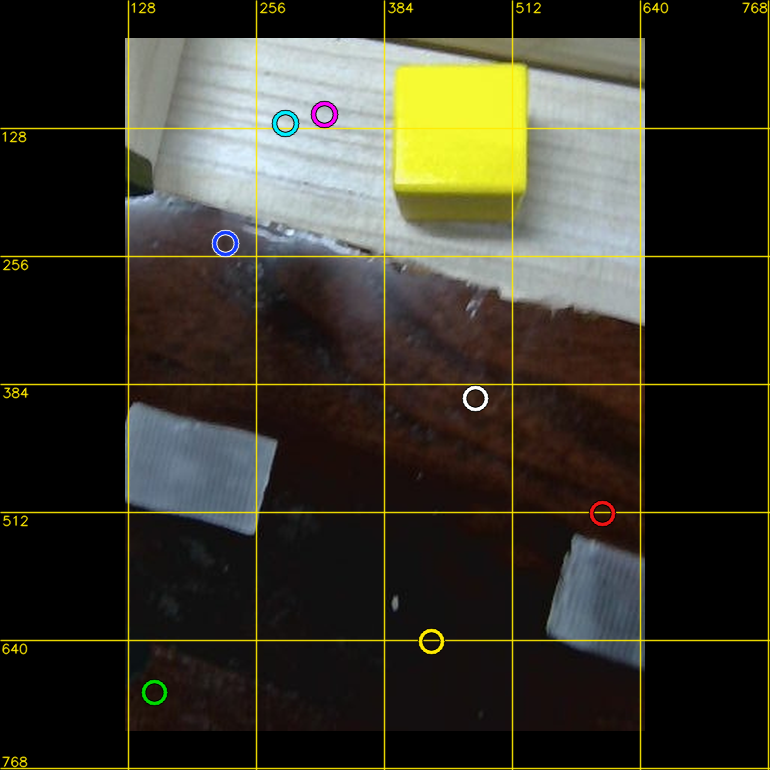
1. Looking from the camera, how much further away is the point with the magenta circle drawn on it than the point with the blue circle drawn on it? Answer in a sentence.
The front-to-back separation from the point with the blue circle drawn on it back to the point with the magenta circle drawn on it is 7.2 cm.
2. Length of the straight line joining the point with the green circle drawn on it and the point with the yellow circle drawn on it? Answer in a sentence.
Between the point with the green circle drawn on it and the point with the yellow circle drawn on it, the distance is 9.6 cm.
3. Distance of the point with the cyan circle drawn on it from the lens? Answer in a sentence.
The distance from the camera to the point with the cyan circle drawn on it comes out to 30.8 cm.
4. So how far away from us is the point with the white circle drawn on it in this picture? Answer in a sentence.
Along the camera's viewing axis, the point with the white circle drawn on it is 22.5 cm out.
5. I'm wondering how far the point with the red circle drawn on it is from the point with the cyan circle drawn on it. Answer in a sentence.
The 3D distance between the point with the cyan circle drawn on it and the point with the red circle drawn on it comes to 21.0 cm.
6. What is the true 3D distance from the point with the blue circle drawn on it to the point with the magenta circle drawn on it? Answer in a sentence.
Between the point with the blue circle drawn on it and the point with the magenta circle drawn on it, the distance is 10.6 cm.
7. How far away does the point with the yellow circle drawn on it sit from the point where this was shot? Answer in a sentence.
The estimated depth of the point with the yellow circle drawn on it from the camera is 23.0 cm.
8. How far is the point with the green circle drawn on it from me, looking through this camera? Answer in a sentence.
The depth of the point with the green circle drawn on it is 24.1 cm.
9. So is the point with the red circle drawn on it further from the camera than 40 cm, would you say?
nope
